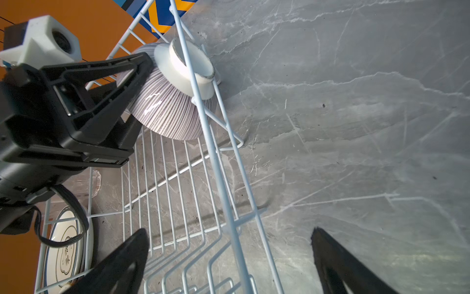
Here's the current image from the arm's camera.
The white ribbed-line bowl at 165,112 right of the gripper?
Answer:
No
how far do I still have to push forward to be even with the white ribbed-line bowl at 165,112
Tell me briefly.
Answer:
That'd be 3.5 inches.
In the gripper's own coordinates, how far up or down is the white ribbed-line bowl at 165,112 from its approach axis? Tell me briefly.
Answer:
I'd say 1.6 inches up.
